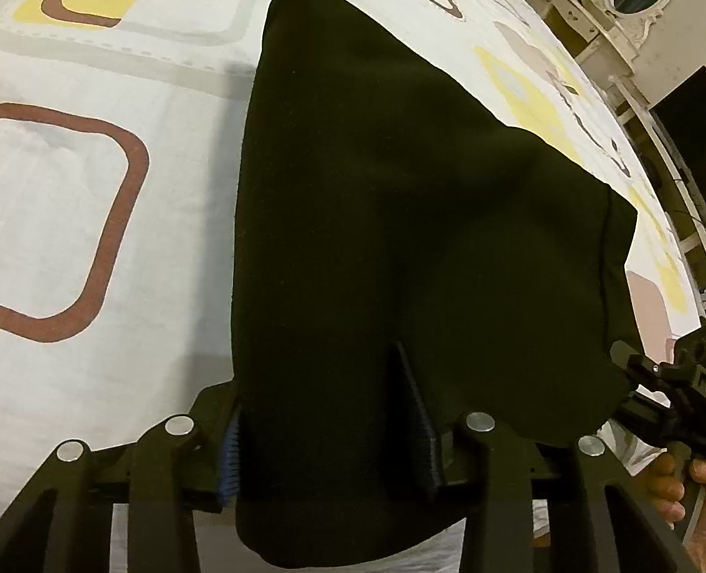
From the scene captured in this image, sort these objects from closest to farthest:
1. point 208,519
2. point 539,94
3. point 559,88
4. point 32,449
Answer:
point 32,449 < point 208,519 < point 539,94 < point 559,88

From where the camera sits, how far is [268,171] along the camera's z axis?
11.5 centimetres

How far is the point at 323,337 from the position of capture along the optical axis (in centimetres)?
10.1

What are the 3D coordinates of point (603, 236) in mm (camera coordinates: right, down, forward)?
(178, -31, 227)

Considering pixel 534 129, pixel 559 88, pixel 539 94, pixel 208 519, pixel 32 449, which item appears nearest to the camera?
pixel 32 449

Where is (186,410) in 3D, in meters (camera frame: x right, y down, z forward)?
(-0.056, 0.043, 0.116)

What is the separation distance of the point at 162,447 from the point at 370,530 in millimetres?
62

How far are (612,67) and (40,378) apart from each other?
9.141 feet

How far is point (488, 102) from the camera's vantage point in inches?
14.03

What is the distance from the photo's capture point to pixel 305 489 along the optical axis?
88mm

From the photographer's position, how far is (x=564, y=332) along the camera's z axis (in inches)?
7.28

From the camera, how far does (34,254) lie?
10.4 cm

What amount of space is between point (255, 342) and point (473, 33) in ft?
1.92

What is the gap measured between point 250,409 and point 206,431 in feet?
0.05

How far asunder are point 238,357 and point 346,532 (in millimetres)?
57

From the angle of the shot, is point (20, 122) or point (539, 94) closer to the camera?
point (20, 122)

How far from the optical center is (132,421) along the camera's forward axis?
0.10 meters

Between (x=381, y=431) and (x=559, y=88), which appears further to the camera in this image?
(x=559, y=88)

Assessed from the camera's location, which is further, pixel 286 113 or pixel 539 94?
pixel 539 94

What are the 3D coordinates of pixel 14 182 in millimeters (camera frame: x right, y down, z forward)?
(-137, -39, 105)

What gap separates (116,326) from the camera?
0.372 feet

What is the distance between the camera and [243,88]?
0.19m

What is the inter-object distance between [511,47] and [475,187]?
597mm
